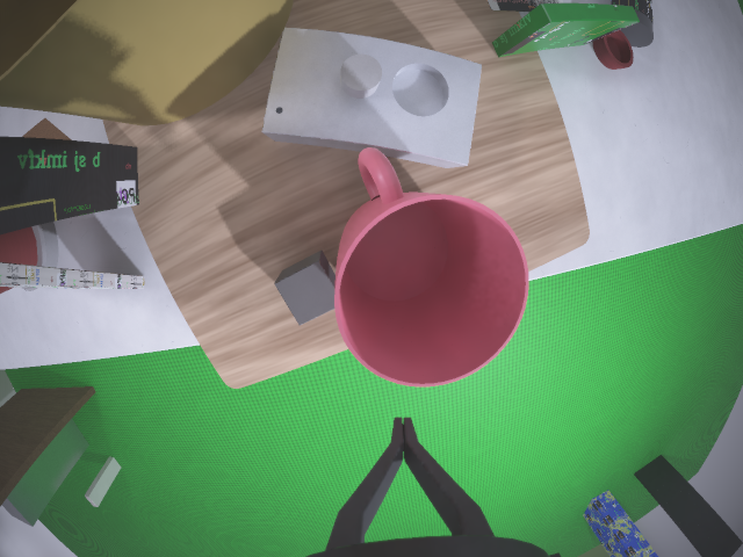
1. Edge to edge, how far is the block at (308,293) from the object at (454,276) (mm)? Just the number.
6
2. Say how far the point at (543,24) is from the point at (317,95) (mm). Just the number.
147
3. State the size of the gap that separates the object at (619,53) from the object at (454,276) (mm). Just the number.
225
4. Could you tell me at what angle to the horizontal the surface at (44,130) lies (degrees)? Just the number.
46
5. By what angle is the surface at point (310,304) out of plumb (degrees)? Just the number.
90
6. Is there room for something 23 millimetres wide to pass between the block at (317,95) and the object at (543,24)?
Yes
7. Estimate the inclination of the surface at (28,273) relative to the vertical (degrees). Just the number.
0
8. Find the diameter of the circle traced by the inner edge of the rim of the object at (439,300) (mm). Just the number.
83
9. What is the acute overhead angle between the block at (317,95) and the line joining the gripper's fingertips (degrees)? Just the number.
10
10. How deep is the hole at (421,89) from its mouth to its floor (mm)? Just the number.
11
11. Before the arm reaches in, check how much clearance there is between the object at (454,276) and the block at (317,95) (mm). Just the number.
6
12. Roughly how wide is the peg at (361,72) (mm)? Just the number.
22
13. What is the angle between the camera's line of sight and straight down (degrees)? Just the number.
17
